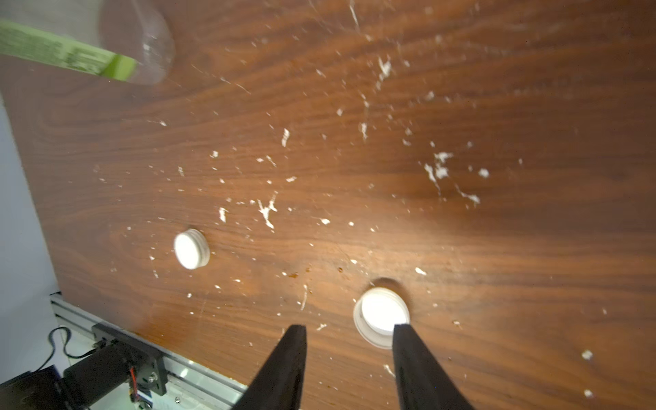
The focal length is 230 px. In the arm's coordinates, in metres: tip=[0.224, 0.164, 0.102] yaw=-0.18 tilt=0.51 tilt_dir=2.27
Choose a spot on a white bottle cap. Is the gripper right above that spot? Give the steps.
White bottle cap: pixel (190, 244)
Going straight down, the gripper lands at: (385, 262)
Error right in the picture: about -0.208 m
Error up in the picture: about -0.010 m, ignoring height (the point only appears above the landing spot because of the viewpoint)
Picture right, in the arm's axes = (cos(yaw), sin(yaw)) = (cos(-0.18), sin(-0.18)) = (0.984, -0.179)
Picture up, in the arm's axes = (-sin(yaw), cos(yaw)) = (0.179, 0.984)
Move = error right * picture right + error up * picture up = -0.208 * (0.984, -0.179) + (-0.010) * (0.179, 0.984) = (-0.206, 0.027) m
New position = tip + move = (0.224, 0.164) + (-0.206, 0.027) = (0.018, 0.191) m
Distance to move = sqrt((-0.206)^2 + 0.027^2) = 0.208 m
Lined up (within 0.02 m)? 0.208 >= 0.02, so no
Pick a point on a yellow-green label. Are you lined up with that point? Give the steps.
Yellow-green label: pixel (73, 56)
Going straight down, the gripper lands at: (385, 262)
Error right in the picture: about -0.232 m
Error up in the picture: about 0.144 m
Picture right, in the arm's axes = (cos(yaw), sin(yaw)) = (cos(-0.18), sin(-0.18)) = (0.984, -0.179)
Picture up, in the arm's axes = (-sin(yaw), cos(yaw)) = (0.179, 0.984)
Move = error right * picture right + error up * picture up = -0.232 * (0.984, -0.179) + 0.144 * (0.179, 0.984) = (-0.203, 0.183) m
New position = tip + move = (0.224, 0.164) + (-0.203, 0.183) = (0.021, 0.347) m
Distance to move = sqrt((-0.203)^2 + 0.183^2) = 0.273 m
Lined up (within 0.02 m)? 0.273 >= 0.02, so no
